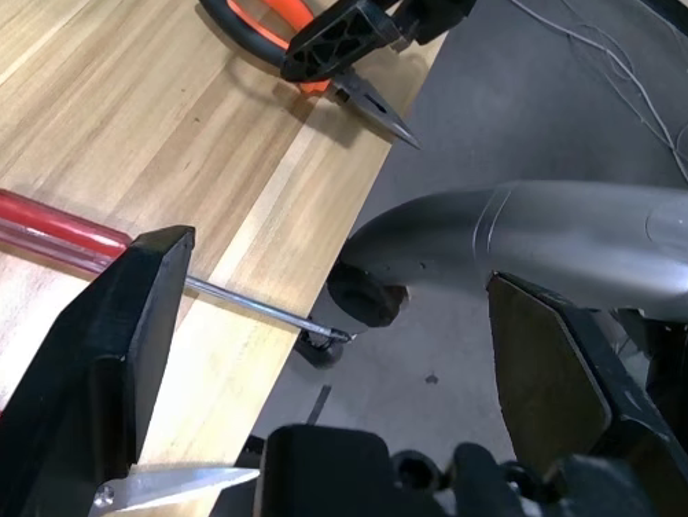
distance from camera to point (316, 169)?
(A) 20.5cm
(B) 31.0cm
(B) 31.0cm
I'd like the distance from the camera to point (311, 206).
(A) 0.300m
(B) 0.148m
(A) 0.300m
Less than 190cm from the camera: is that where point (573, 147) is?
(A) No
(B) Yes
(B) Yes
